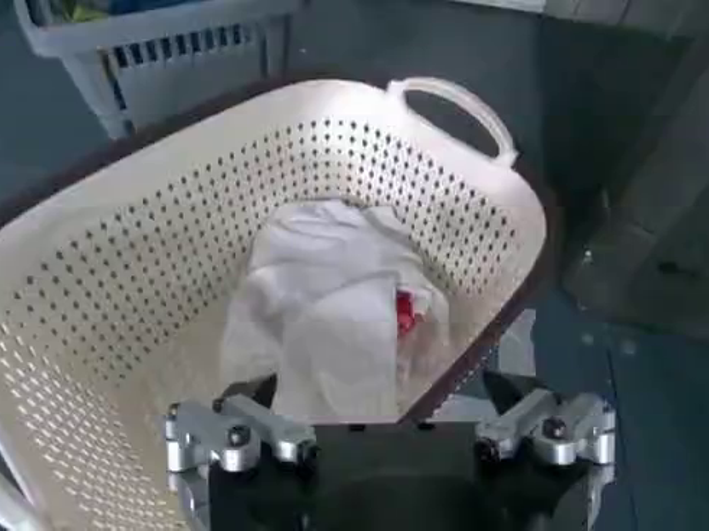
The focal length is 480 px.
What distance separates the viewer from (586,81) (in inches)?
27.23

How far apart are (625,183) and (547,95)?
1.718 ft

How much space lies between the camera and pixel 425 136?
48.1 cm

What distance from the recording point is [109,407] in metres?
0.457

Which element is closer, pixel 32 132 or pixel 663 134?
pixel 663 134

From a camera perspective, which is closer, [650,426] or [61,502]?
[61,502]

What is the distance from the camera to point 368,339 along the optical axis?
0.463m

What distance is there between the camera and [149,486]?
42.5cm

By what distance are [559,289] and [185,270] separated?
1.570 feet

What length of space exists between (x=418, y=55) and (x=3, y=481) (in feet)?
3.524

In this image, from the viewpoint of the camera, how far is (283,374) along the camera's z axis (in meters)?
0.470

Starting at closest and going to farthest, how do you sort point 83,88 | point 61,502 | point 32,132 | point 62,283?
point 61,502, point 62,283, point 83,88, point 32,132

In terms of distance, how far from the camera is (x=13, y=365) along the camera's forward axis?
1.117ft

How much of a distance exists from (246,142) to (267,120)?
0.032 meters

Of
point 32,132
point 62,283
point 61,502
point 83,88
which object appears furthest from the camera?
point 32,132

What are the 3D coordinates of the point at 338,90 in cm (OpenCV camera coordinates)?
(-1.6, -18.3, 49.7)

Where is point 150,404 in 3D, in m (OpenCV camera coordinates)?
(-0.212, 0.145, 0.497)

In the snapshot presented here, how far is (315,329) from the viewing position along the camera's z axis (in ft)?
1.561

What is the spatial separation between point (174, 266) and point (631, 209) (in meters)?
0.481

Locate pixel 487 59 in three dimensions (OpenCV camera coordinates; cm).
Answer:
(30.2, -46.7, 107.4)

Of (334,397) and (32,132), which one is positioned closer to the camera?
(334,397)

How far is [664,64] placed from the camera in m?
0.449

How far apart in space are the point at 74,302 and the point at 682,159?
56.3 centimetres
